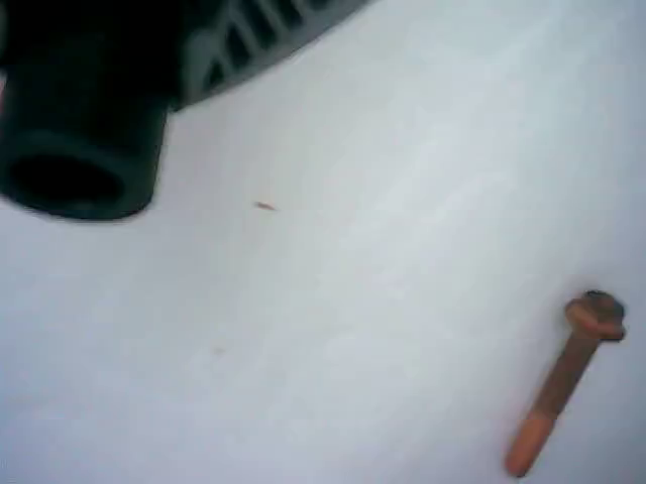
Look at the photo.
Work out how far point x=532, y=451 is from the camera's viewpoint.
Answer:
23.2 cm
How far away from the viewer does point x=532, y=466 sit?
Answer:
23.5 cm
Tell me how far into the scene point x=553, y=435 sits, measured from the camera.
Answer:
24.2 cm
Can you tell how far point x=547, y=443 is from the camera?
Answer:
24.0 cm
